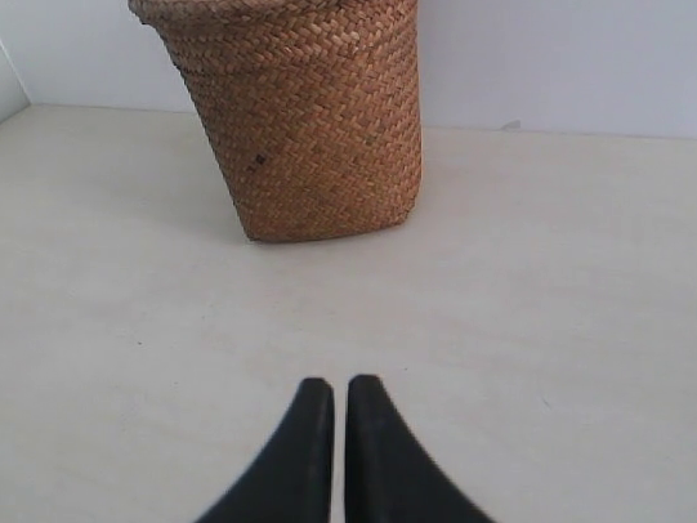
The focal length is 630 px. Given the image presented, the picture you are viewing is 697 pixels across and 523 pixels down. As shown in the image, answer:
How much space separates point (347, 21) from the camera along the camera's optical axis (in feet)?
1.513

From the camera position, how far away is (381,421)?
3.87 inches

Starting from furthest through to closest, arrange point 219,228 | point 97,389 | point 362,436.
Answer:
point 219,228 > point 97,389 > point 362,436

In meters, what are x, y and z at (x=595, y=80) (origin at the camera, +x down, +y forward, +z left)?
(-0.178, 0.627, -0.243)

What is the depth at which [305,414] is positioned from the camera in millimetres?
100

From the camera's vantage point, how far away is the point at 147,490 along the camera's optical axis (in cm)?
42.7

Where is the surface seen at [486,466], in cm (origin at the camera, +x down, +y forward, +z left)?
(12.6, 39.3, -8.4)

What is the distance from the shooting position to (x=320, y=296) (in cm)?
54.8

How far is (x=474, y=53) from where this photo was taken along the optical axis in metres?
0.664

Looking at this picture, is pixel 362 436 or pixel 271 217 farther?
pixel 271 217

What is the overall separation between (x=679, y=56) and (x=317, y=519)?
0.626 m

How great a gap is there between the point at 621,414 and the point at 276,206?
1.075 ft

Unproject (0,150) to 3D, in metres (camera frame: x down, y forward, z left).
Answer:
(-0.168, 0.958, 0.523)

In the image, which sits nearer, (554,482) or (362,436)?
(362,436)

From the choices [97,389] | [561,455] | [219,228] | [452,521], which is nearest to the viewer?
[452,521]

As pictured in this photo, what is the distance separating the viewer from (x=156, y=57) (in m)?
0.881

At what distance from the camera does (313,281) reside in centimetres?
56.8

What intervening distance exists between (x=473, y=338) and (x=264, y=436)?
0.168 m

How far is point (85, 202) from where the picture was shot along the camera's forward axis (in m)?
0.768

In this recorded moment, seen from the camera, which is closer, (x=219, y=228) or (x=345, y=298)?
(x=345, y=298)

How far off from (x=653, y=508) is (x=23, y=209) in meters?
0.740

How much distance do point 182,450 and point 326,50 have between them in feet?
1.006

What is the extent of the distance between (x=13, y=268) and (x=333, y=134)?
39.4 centimetres
